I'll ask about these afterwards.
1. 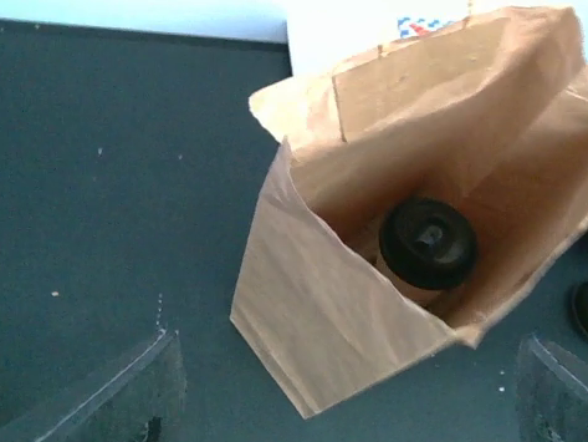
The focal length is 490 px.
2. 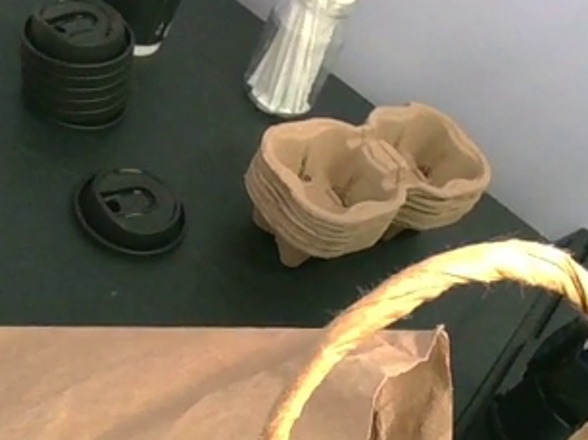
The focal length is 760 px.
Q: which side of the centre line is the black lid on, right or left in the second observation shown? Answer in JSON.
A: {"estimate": "left"}
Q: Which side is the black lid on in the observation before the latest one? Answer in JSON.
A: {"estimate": "right"}
